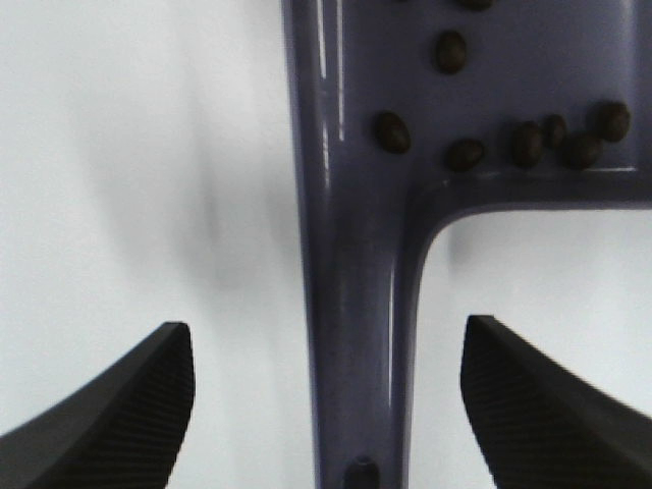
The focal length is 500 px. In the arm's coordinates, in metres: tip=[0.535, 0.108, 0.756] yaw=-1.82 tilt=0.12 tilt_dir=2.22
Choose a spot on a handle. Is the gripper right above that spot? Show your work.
Handle: at (351, 337)
Going straight down, the gripper lands at: (329, 292)
Gap right in the picture ≈ 0.007 m
Gap up in the picture ≈ -0.015 m
Picture right, in the arm's axes = (cos(yaw), sin(yaw)) = (cos(-1.82), sin(-1.82)) = (-0.247, -0.969)
Picture up, in the arm's axes = (-sin(yaw), cos(yaw)) = (0.969, -0.247)
Move = gap right × picture right + gap up × picture up = 0.007 × (-0.247, -0.969) + (-0.015) × (0.969, -0.247) = (-0.016, -0.003) m
Goal = tip + move = (0.535, 0.108) + (-0.016, -0.003) = (0.519, 0.105) m
Length of the move = √((-0.016)² + (-0.003)²) = 0.016 m
Lined up (within 0.02 m)? 0.016 < 0.02, so yes
